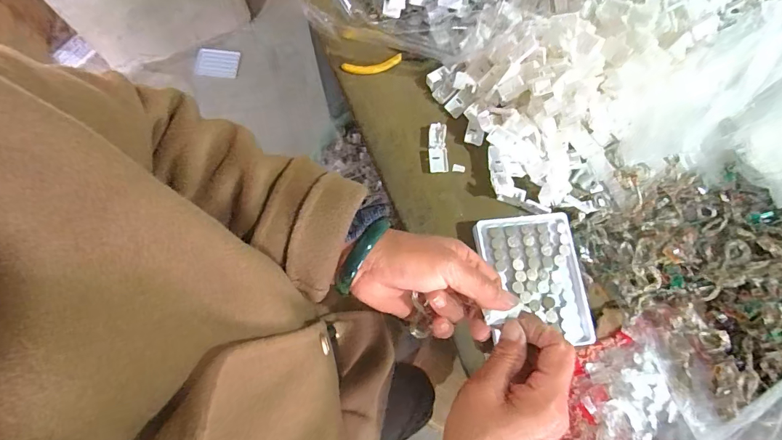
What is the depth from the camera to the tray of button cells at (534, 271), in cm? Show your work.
Opposite edges: (566, 214), (567, 340)
Physical span parallel to the image plane ≈ 12.5 cm
Span in pixels = sqrt((567 - 566)^2 + (340 - 214)^2) = 126 px
Focal length ≈ 400 px
Distance from the camera = focal length * physical span / span in pixels = 400 * 12.5 / 126 = 39.7 cm
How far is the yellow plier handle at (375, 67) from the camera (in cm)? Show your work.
Opposite edges: (341, 70), (402, 59)
Physical span parallel to the image plane ≈ 7.2 cm
Span in pixels = sqrt((402 - 341)^2 + (70 - 59)^2) = 62 px
Distance from the camera = focal length * physical span / span in pixels = 400 * 7.2 / 62 = 46.5 cm
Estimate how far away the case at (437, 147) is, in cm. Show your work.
Opposite edges: (436, 122), (438, 173)
Physical span parallel to the image plane ≈ 5.6 cm
Span in pixels = sqrt((438 - 436)^2 + (173 - 122)^2) = 51 px
Distance from the camera = focal length * physical span / span in pixels = 400 * 5.6 / 51 = 43.9 cm
